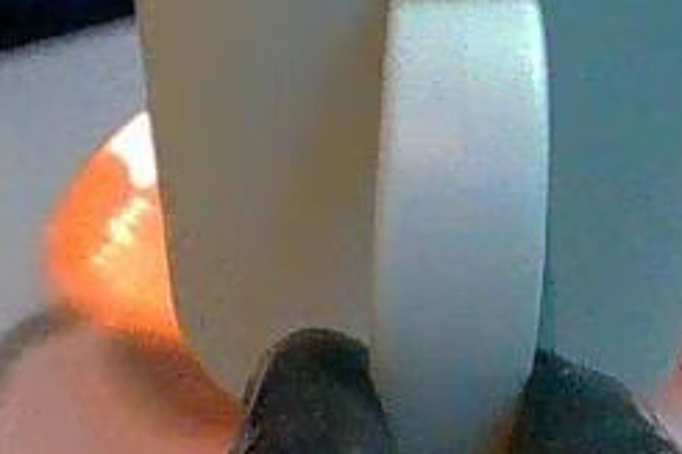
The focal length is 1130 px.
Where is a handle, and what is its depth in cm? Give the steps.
Pixel: (466, 110)
Endpoints: (377, 221), (544, 221)
Size in the image = 544 - 377 = 167 px
Physical size ≈ 1.3 cm
Distance from the camera = focal length × physical size / size in the image = 1130 × 1.3 / 167 = 8.8 cm
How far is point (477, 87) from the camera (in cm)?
8.7
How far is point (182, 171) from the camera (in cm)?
13.7
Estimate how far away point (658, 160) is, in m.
0.123
